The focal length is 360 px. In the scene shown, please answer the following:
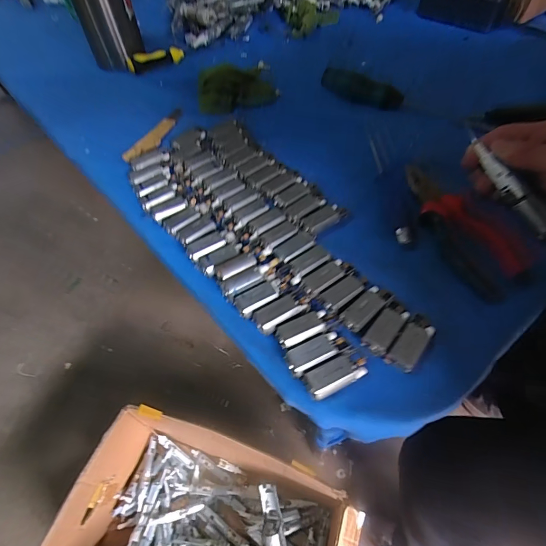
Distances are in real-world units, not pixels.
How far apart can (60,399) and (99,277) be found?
35.1cm

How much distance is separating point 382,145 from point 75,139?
375 mm

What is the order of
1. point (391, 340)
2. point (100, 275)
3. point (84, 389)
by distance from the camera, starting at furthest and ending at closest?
point (100, 275) → point (84, 389) → point (391, 340)

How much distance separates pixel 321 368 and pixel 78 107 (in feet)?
1.589

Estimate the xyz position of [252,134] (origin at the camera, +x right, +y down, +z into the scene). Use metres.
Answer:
(-0.025, -0.168, 0.434)

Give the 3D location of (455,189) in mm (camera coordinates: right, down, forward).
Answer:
(173, -79, 341)

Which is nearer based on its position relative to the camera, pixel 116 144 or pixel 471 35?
pixel 116 144

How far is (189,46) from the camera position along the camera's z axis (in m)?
0.578

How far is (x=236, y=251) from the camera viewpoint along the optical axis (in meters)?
0.327

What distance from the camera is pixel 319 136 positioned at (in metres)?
0.438

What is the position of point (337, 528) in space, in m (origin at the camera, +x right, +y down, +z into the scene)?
(0.122, 0.479, 0.696)

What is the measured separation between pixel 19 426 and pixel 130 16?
906 mm

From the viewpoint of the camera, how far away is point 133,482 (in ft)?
2.468

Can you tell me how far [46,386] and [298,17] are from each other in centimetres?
99.3

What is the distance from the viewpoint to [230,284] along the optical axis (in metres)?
0.300

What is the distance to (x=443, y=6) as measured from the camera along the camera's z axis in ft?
1.869

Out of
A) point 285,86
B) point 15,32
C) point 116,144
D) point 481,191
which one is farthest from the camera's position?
point 15,32

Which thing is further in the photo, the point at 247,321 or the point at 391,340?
the point at 247,321

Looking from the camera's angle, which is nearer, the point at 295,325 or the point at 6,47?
the point at 295,325

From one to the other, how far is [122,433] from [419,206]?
718mm

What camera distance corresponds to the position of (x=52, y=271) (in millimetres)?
1120

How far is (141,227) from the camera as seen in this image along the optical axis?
0.363 metres

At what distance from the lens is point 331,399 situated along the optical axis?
0.824 ft
